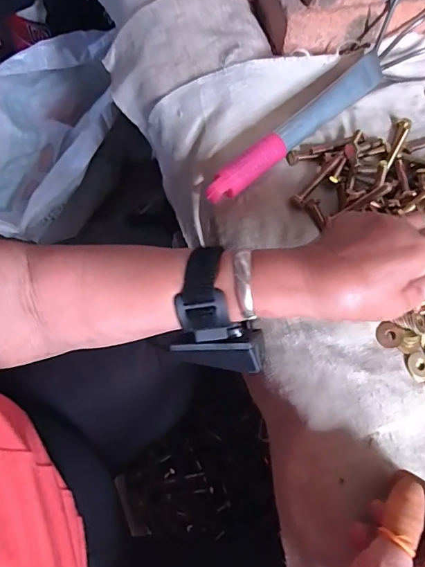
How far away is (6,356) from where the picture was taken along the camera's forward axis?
31.2 cm

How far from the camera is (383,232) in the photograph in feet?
0.980

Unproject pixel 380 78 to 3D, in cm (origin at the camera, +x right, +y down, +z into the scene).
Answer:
(17.8, -21.7, 45.8)

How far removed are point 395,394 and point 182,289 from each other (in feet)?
0.630

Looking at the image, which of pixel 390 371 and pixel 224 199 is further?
pixel 224 199

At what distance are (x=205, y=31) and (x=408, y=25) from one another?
0.713 feet

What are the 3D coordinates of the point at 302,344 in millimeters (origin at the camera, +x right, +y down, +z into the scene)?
(74, 50, 363)

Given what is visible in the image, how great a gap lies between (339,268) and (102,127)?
0.539 meters

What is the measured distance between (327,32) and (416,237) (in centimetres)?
27.8

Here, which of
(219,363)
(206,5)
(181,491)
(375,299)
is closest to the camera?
(375,299)

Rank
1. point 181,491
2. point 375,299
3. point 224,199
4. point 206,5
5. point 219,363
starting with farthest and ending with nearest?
point 181,491 > point 206,5 > point 224,199 > point 219,363 > point 375,299

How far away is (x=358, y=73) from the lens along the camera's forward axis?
433 mm

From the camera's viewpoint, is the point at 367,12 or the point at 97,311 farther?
the point at 367,12

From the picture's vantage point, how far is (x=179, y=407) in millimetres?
483

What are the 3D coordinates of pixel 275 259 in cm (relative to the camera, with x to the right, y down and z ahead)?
(4.3, -1.6, 30.4)

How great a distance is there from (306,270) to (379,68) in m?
0.295

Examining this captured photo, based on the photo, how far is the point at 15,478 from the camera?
0.885 ft

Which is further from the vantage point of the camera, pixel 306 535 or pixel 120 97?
pixel 120 97

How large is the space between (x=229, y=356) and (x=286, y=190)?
0.561ft

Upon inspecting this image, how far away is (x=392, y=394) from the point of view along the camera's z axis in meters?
0.350

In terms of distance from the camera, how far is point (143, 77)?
1.498 feet

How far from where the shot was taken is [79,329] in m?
0.317

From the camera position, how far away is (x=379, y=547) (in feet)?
0.879
